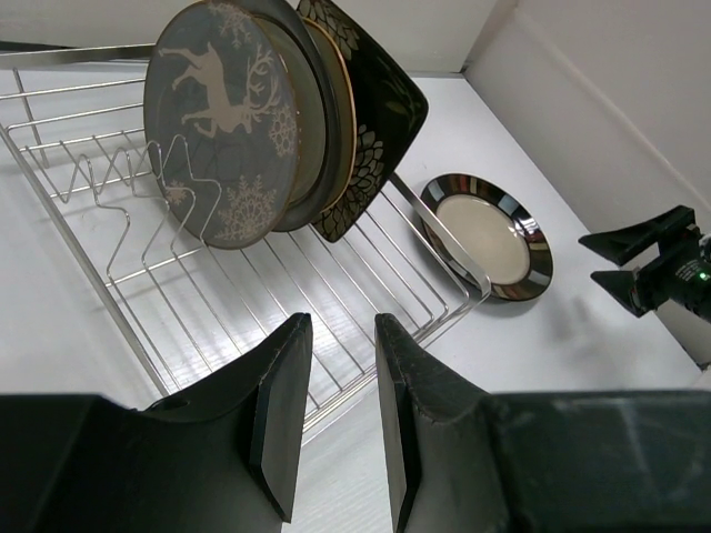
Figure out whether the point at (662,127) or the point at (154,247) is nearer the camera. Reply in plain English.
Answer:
Comparing how far the point at (154,247) and the point at (662,127) are from the camera, the nearer is the point at (154,247).
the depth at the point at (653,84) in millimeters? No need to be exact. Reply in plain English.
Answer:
Relative to the camera, the point at (653,84) sits at a depth of 695 mm.
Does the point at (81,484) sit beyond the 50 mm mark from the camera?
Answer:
No
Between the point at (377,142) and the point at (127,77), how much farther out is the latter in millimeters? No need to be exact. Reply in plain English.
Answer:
Along the optical axis, the point at (127,77) is offset behind the point at (377,142) by 111 mm.
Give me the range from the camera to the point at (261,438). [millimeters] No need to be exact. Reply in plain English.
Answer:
Relative to the camera, the point at (261,438) sits at a depth of 74 mm.
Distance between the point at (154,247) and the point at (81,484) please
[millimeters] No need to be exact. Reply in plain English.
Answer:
The real-world distance between the point at (154,247) and the point at (81,484) is approximately 443 mm.
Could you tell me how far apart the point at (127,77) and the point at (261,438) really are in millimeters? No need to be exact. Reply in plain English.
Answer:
A straight line from the point at (127,77) to the point at (261,438) would be 612 mm long.
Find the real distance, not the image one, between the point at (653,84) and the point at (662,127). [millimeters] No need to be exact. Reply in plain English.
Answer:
A string stretched from the point at (653,84) to the point at (662,127) would measure 69 mm.
